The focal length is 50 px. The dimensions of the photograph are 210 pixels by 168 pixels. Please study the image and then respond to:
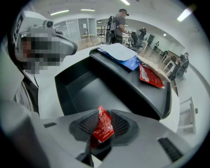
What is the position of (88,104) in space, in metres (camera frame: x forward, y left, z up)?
(0.120, 0.045, -0.052)

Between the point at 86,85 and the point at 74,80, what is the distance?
0.179ft

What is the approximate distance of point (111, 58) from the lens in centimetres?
11.5

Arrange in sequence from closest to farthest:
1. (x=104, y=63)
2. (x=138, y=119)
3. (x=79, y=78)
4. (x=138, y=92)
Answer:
(x=138, y=119), (x=138, y=92), (x=104, y=63), (x=79, y=78)

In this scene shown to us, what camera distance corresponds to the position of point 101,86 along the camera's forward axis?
14.6 centimetres

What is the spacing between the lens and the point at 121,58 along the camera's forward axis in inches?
4.20

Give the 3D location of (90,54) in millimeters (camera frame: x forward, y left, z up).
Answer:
(132, 47, 93)

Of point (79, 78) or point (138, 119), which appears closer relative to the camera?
point (138, 119)

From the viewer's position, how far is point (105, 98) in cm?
13.0

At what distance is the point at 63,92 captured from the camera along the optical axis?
107 mm

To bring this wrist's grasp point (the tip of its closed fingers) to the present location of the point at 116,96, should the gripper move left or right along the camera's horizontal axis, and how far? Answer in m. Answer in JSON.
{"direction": "right", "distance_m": 0.036}

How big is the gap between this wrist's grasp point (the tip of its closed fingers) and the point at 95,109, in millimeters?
23

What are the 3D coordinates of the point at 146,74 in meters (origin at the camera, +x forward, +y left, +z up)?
(0.088, -0.090, 0.023)

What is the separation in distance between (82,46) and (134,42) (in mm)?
2944

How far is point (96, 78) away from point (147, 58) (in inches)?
133.21

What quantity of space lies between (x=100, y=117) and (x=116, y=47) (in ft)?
0.64

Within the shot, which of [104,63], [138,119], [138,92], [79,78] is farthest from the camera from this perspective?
[79,78]

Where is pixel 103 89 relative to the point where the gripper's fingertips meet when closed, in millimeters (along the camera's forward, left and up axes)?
(36, -2, 40)

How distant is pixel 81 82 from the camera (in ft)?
0.50

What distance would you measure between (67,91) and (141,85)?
198 mm

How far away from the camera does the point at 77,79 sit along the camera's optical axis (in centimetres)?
15.8

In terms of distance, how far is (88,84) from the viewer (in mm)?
151

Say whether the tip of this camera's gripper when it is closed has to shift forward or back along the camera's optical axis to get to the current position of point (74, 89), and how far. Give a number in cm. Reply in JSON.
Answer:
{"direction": "forward", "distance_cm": 3.3}

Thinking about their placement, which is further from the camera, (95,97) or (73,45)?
(95,97)

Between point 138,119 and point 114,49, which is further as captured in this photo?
point 114,49

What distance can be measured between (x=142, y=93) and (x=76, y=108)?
154 millimetres

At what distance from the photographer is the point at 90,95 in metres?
0.13
